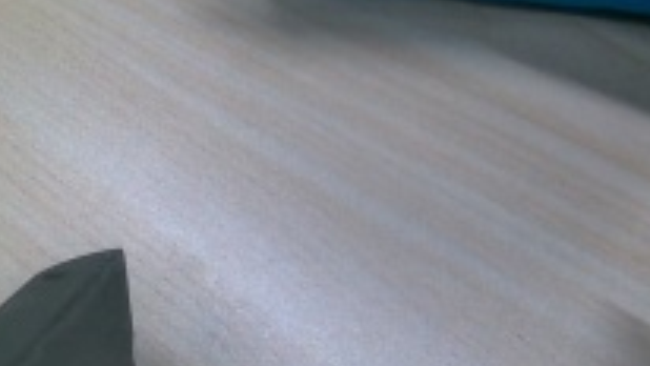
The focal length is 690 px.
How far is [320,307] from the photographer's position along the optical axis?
108 millimetres

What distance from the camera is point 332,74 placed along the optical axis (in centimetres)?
13.5

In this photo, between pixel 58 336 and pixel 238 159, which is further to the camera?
pixel 238 159

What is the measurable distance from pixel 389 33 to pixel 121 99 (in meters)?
0.054

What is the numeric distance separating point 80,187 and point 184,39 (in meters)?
0.038

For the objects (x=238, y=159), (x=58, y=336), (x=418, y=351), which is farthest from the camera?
(x=238, y=159)

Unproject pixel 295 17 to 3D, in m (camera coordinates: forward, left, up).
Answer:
(0.144, 0.006, 0.034)

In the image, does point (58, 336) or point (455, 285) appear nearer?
point (58, 336)

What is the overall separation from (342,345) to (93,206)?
50mm

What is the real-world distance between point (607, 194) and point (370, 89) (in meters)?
0.047

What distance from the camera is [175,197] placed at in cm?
12.1

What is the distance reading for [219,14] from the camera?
0.145 metres

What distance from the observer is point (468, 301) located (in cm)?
10.8

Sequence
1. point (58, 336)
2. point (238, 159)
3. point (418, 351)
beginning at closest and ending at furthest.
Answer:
point (58, 336)
point (418, 351)
point (238, 159)

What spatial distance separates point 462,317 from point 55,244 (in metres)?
0.069

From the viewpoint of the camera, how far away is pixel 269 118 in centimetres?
12.9

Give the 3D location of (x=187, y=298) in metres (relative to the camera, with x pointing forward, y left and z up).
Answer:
(0.110, 0.022, -0.019)

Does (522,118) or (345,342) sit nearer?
(345,342)

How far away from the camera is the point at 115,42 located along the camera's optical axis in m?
0.141

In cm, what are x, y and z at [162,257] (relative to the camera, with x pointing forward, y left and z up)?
(11.4, 2.7, -1.2)

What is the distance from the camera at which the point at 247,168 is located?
4.85 inches

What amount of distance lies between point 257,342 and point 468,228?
1.57 inches

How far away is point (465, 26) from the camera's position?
0.463ft
